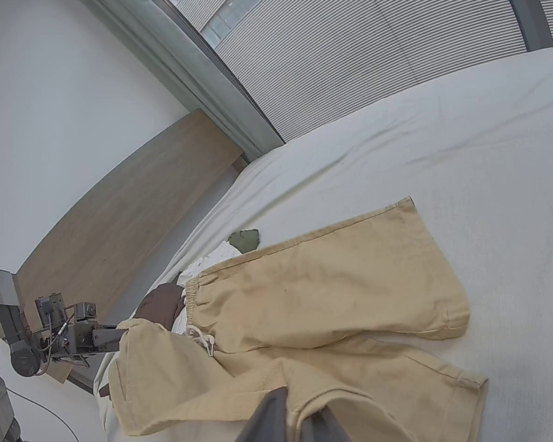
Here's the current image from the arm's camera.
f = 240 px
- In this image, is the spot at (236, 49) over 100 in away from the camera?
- no
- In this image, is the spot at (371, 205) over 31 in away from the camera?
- no
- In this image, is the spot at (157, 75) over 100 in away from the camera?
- no
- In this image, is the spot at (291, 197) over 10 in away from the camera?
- yes
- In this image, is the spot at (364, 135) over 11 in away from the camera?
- yes
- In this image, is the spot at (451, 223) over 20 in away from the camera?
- no
